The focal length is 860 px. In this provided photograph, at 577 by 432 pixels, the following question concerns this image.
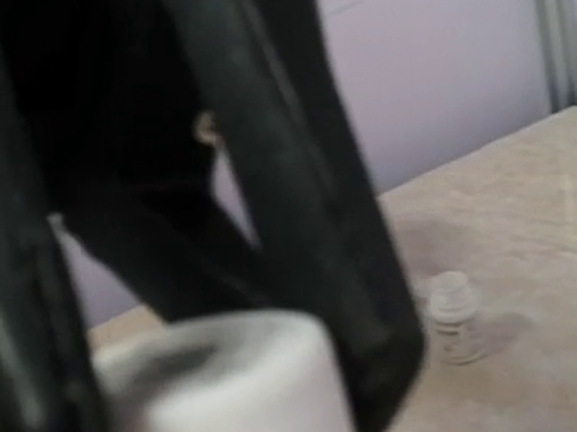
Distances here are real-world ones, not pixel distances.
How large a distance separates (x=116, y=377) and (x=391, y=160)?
2.799 feet

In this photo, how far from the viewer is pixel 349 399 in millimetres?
73

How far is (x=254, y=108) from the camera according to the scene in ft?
0.273

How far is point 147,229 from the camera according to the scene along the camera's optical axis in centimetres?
11.7

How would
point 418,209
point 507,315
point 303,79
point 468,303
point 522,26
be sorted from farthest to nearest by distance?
point 522,26, point 418,209, point 507,315, point 468,303, point 303,79

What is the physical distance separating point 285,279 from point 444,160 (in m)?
0.885

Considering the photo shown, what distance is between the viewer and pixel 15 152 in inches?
2.62

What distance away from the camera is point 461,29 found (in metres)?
0.911

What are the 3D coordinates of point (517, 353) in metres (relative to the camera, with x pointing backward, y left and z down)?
(-0.571, -0.156, 0.093)

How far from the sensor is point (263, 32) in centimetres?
8.5

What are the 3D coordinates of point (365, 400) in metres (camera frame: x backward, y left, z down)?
(-0.073, -0.007, 0.016)

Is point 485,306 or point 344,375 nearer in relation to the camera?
point 344,375

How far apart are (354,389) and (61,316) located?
2.7 centimetres

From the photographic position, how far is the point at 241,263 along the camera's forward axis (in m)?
0.108

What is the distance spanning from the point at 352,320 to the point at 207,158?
0.059m

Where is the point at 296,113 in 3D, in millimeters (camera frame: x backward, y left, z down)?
(-81, -1, -10)

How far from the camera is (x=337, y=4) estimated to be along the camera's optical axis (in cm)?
83.1

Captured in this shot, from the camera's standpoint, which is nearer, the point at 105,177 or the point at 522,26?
the point at 105,177

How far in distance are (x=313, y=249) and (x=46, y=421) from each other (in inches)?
1.22

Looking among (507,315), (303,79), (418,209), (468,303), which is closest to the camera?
(303,79)

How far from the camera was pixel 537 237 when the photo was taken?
70.0 centimetres

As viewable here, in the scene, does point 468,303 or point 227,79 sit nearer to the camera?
point 227,79

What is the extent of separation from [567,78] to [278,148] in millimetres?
952
